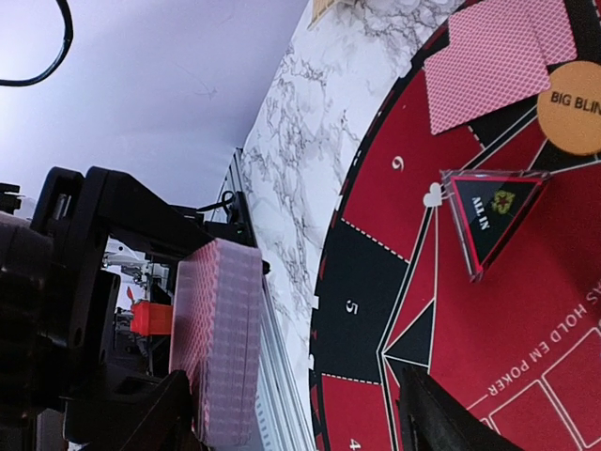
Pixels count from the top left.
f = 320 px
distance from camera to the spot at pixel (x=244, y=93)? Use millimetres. Around 550 mm
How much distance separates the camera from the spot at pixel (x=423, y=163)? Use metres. Around 0.203 m
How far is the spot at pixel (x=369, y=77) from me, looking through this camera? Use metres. Around 0.270 m
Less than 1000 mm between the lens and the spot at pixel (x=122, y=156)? Yes
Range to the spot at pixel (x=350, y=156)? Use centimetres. Around 28.4 cm
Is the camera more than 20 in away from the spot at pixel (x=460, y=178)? No
